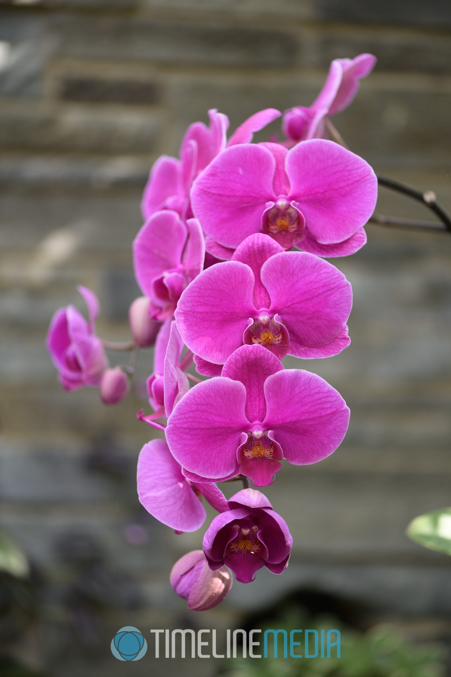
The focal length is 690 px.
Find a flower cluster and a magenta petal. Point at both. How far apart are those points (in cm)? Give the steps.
Flower cluster: at (234, 326), depth ~ 32.9 cm
Magenta petal: at (216, 310), depth ~ 31.8 cm
Offset in the image plane ~ 1.1 cm
Depth offset = 32.9 - 31.8 = 1.1 cm
Distance = sqrt(offset in the image plane**2 + depth offset**2) = sqrt(1.1**2 + 1.1**2) = 1.6 cm
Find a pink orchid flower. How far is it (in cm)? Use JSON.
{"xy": [286, 197], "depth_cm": 35.4}
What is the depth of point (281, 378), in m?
0.305
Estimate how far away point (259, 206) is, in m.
0.359
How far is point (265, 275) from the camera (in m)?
0.317
